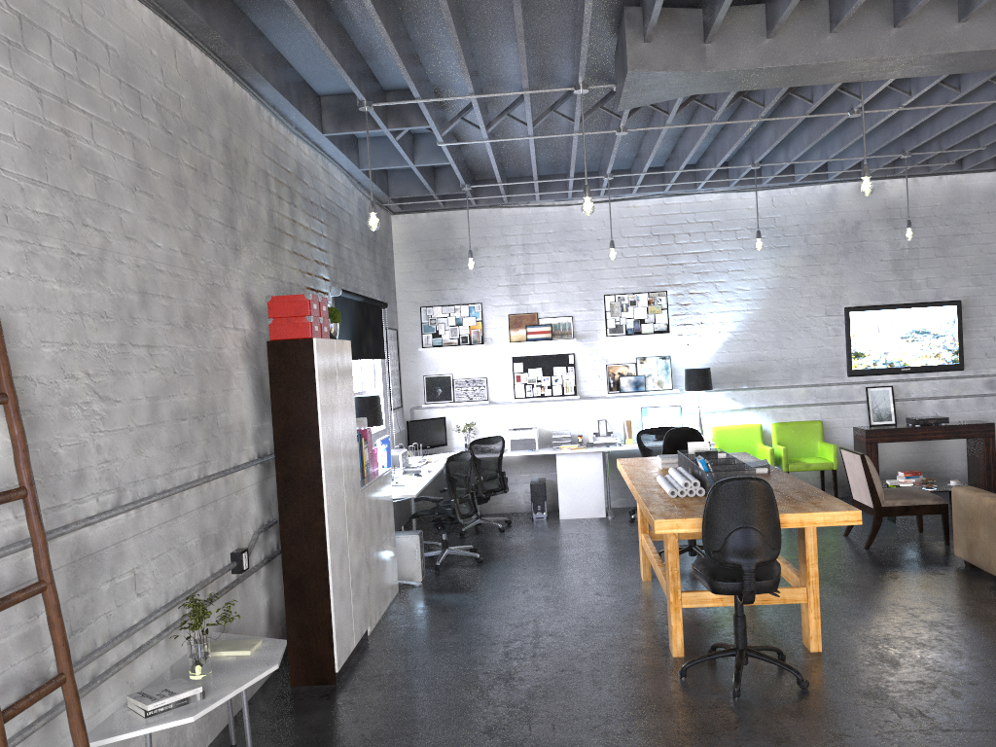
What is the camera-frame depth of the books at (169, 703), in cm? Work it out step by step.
Edge pixels: (127, 706), (202, 697)
Actual size across the view ≈ 31.0 cm
Apparent size = √((202 − 127)² + (706 − 697)²) = 76 px
Focal length ≈ 860 px
Depth = focal length × actual size ÷ apparent size = 860 × 31.0 ÷ 76 = 350.8 cm
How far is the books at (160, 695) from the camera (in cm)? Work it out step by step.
Edge pixels: (128, 707), (200, 683)
Actual size across the view ≈ 31.0 cm
Apparent size = √((200 − 128)² + (707 − 683)²) = 76 px
Depth = focal length × actual size ÷ apparent size = 860 × 31.0 ÷ 76 = 350.8 cm
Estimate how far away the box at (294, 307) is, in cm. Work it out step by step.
Edge pixels: (267, 307), (319, 305)
Actual size across the view ≈ 31.0 cm
Apparent size = √((319 − 267)² + (307 − 305)²) = 52 px
Depth = focal length × actual size ÷ apparent size = 860 × 31.0 ÷ 52 = 512.7 cm
